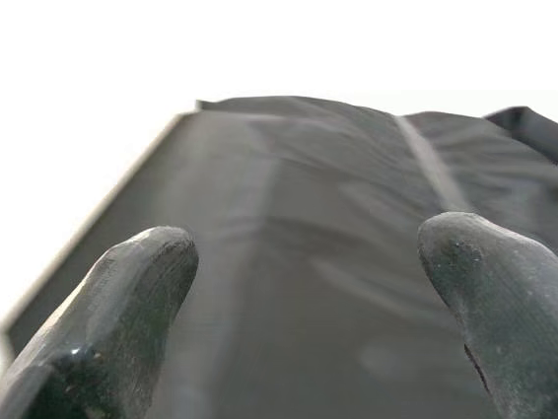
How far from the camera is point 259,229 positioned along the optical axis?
0.267 meters

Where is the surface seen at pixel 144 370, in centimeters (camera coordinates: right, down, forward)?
(-2.4, 2.9, 7.2)

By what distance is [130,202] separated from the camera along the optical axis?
1.010ft

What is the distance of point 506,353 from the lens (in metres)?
0.070

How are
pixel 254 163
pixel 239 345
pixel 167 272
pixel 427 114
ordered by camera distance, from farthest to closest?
pixel 427 114 > pixel 254 163 > pixel 239 345 > pixel 167 272

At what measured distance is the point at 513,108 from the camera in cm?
51.4

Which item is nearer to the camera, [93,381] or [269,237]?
[93,381]

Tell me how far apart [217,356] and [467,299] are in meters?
0.126

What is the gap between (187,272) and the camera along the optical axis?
0.311 ft

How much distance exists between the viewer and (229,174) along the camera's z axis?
1.115ft

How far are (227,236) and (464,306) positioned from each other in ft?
0.628

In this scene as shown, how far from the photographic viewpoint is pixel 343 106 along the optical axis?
1.633 ft

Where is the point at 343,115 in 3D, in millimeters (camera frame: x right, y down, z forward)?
(77, -111, 468)

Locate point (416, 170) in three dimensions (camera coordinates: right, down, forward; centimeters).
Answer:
(13.0, -3.7, 37.5)

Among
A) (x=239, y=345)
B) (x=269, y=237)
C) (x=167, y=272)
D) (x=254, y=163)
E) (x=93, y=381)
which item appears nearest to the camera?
(x=93, y=381)

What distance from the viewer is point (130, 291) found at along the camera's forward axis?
0.069 metres

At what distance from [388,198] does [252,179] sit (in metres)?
0.111

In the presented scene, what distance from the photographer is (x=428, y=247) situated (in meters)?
0.097

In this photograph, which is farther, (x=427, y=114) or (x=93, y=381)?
(x=427, y=114)

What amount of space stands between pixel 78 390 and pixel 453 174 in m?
0.372

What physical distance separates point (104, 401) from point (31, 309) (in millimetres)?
172

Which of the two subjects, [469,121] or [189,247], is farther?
[469,121]
